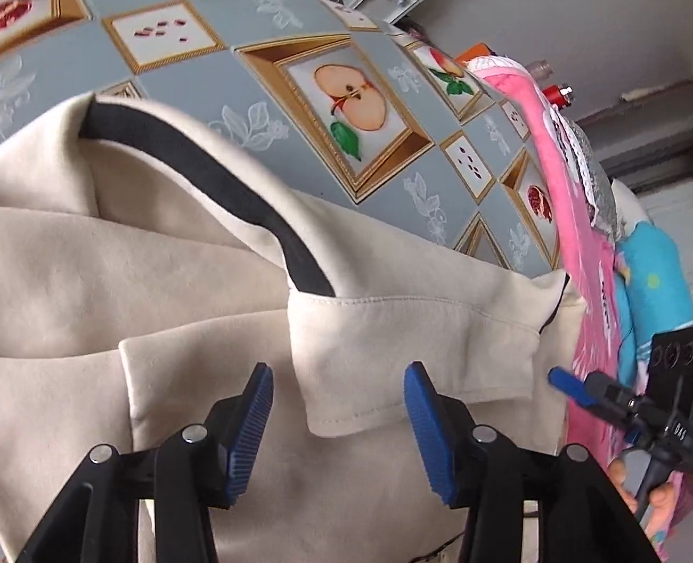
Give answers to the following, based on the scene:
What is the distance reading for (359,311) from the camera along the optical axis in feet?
0.408

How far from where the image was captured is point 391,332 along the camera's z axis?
13.8 cm

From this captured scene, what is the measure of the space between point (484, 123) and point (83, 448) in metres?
0.439

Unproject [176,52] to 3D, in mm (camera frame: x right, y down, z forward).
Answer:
(-98, -135, 138)

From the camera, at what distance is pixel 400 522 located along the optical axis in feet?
0.468

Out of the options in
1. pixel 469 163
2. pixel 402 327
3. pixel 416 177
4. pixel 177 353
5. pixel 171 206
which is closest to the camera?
pixel 177 353

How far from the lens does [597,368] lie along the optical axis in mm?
427

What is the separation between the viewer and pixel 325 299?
4.68 inches

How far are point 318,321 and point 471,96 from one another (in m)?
0.367

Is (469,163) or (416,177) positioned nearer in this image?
(416,177)

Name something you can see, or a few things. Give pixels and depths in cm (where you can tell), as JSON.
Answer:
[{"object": "blue patterned cloth", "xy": [654, 286]}, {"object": "cream garment", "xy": [95, 280], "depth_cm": 8.8}, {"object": "fruit-patterned tablecloth", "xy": [282, 19], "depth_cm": 19.3}]

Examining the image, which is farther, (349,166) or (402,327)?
(349,166)

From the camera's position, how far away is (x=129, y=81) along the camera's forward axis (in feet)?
0.390

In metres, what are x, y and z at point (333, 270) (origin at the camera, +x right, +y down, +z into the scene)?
(-0.005, -0.004, 0.116)

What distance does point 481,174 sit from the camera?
0.304m

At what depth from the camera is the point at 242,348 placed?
0.114 meters

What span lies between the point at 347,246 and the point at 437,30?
1.970 meters

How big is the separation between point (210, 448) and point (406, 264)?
113 mm
